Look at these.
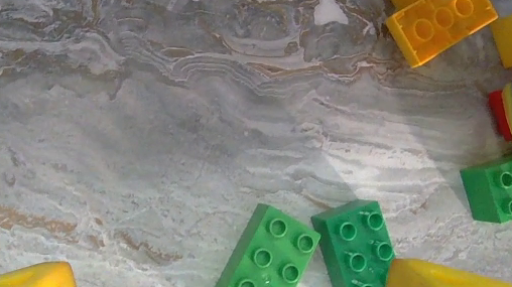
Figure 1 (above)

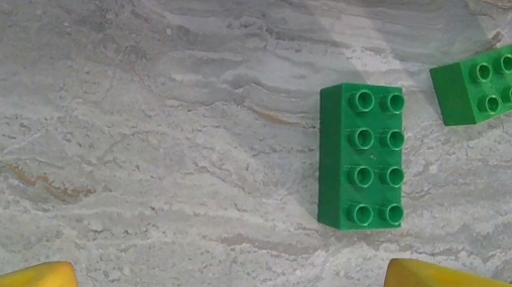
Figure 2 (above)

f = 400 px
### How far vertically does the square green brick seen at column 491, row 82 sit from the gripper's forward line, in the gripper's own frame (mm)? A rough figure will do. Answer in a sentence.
The gripper-frame vertical offset from the gripper line to the square green brick seen at column 491, row 82 comes out to 12 millimeters up.

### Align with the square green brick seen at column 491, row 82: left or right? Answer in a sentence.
The square green brick seen at column 491, row 82 lies to the gripper's right.

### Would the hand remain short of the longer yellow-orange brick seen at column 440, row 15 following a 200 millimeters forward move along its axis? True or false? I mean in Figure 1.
false

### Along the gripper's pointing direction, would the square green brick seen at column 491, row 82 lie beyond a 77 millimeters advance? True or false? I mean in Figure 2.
true

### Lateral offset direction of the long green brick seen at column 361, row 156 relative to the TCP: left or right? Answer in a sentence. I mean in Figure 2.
Relative to the end effector, the long green brick seen at column 361, row 156 falls on the right.

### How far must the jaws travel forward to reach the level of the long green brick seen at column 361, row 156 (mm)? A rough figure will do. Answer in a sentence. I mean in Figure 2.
The gripper's remaining advance to be level with the long green brick seen at column 361, row 156 is 83 millimeters.

